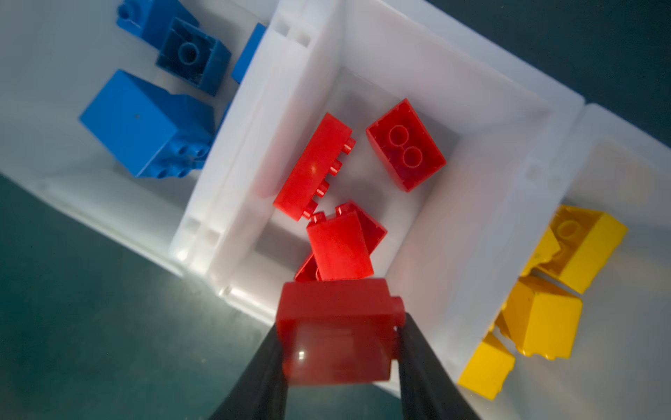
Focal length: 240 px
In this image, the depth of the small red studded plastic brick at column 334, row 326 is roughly 7.4 cm.
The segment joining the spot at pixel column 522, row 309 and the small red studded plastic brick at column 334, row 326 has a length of 16.0 cm.
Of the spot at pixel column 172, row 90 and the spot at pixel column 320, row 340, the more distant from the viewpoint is the spot at pixel column 172, row 90.
